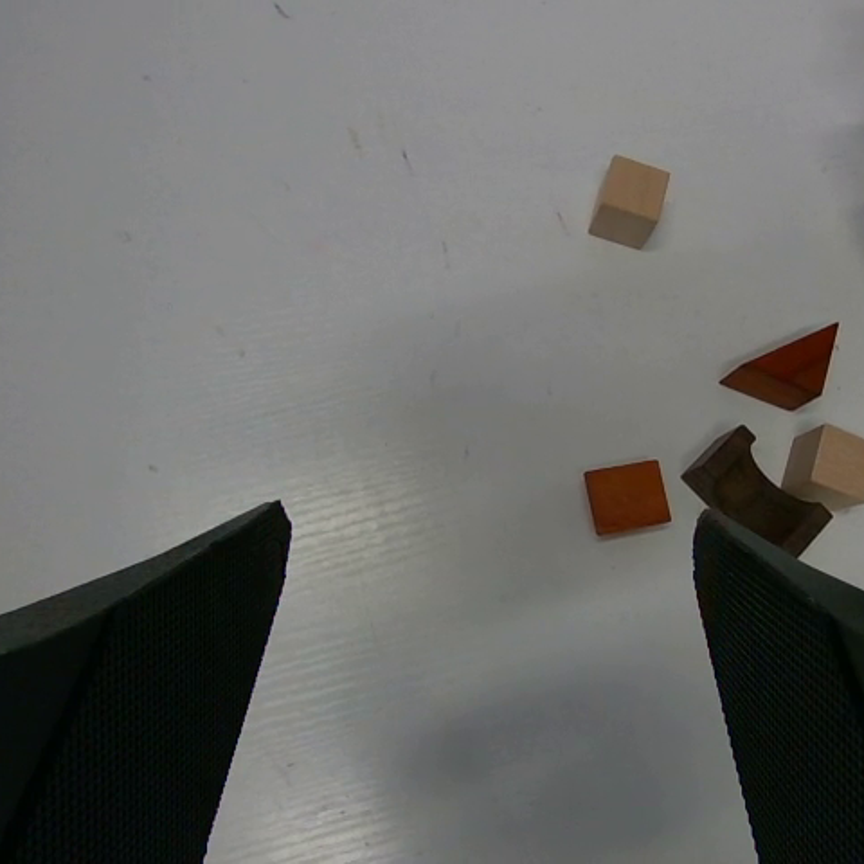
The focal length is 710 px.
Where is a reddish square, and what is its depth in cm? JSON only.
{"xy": [627, 494], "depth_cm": 32.4}
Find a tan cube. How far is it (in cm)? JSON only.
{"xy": [830, 468], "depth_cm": 32.7}
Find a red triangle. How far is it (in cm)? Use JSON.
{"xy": [787, 377], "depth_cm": 33.5}
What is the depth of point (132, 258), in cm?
33.6
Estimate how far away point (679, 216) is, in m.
0.381
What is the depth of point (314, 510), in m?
0.320
